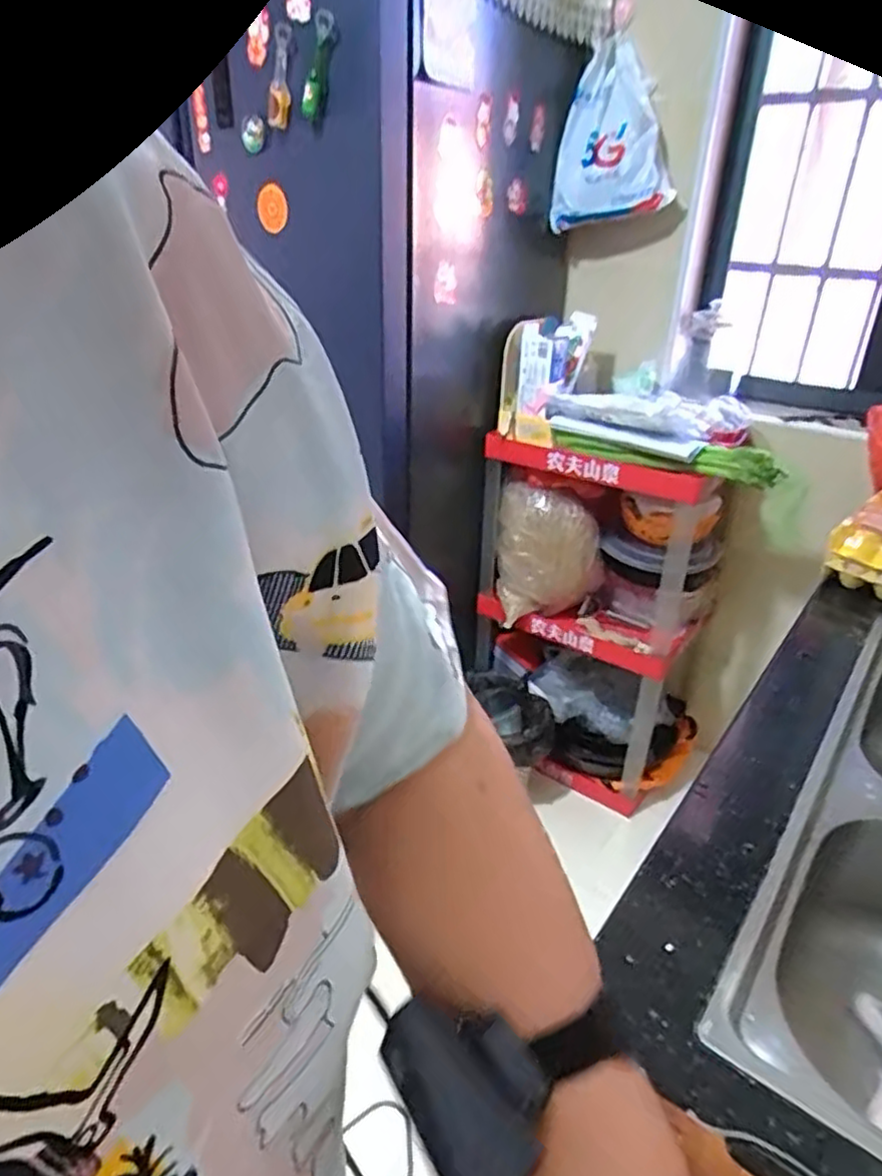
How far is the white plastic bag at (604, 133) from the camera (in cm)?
148.5
